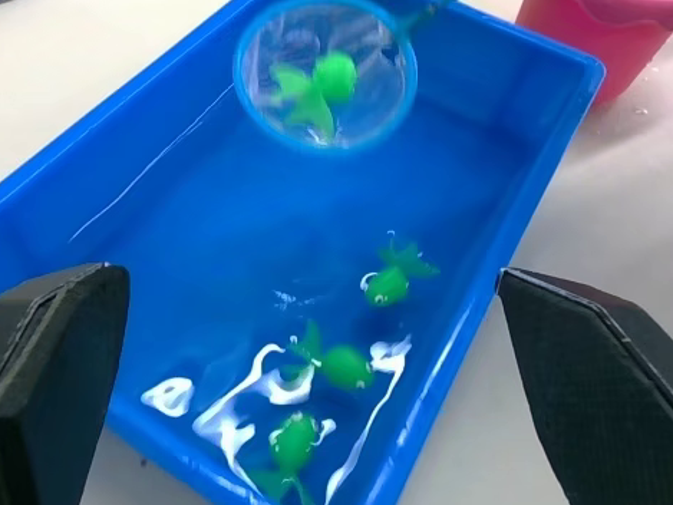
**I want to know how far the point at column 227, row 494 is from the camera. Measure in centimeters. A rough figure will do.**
16 centimeters

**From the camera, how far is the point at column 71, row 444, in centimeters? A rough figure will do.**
7 centimeters

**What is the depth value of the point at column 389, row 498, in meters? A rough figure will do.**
0.16 meters

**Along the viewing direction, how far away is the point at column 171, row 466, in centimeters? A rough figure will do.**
16 centimeters

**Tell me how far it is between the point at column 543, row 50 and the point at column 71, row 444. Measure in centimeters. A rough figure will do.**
29 centimeters

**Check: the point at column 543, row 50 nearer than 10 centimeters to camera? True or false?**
False

